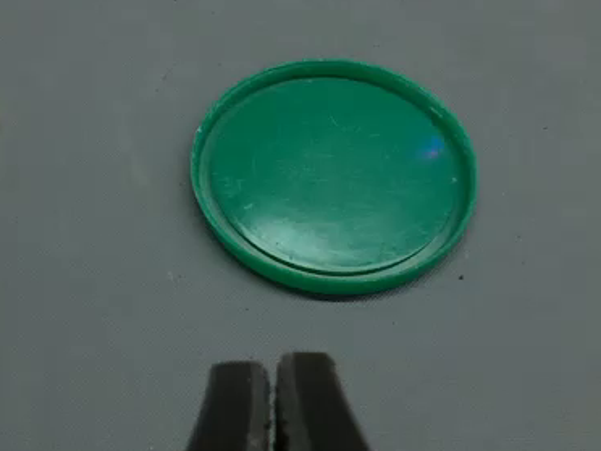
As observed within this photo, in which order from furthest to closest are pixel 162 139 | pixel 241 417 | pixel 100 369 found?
pixel 162 139 → pixel 100 369 → pixel 241 417

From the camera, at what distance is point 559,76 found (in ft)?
1.09

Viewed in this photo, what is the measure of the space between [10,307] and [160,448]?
0.06 meters

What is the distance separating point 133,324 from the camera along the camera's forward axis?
0.894 ft

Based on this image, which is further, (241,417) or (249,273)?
(249,273)

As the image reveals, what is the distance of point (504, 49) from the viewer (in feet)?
1.11

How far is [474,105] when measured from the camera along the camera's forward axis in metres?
0.32

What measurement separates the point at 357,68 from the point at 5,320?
0.14 m

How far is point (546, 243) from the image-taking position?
0.29 metres

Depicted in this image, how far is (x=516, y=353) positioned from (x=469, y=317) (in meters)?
0.01

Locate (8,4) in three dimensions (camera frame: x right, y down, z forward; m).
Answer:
(-0.106, -0.080, 0.346)

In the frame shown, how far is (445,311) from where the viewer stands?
0.913ft

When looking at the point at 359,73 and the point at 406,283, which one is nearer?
the point at 406,283

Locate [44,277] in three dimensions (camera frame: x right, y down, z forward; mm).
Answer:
(-74, 15, 280)

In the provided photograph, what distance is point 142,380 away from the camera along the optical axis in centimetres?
26.3

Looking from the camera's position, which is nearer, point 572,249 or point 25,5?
point 572,249

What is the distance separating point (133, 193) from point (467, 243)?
10.1 cm

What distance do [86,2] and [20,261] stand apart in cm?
11.2

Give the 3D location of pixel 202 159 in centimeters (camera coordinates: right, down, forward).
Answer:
(-3.0, -2.0, 30.2)

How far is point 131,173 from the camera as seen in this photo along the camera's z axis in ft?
0.99

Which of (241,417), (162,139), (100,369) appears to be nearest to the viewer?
(241,417)

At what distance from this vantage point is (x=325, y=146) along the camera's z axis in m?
0.31

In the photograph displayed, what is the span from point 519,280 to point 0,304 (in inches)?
5.77
